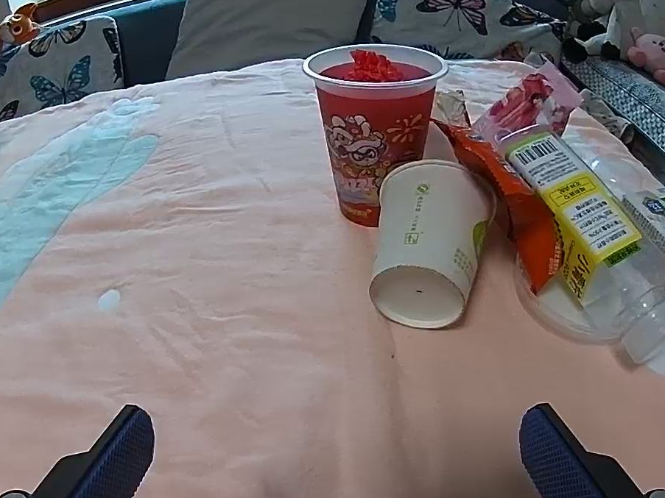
Operator: The white paper cup at (437, 210) — how wide is it in reality (cm)? Leave out the unit.
Robot: 5.6
Operator: How long is the white paper cup at (437, 210) please (cm)? Leave out the unit.
Robot: 9.9
Operator: How distant is the red cup at (376, 124) from the white paper cup at (437, 210) (cm)? Leave out the unit.
Robot: 6.4
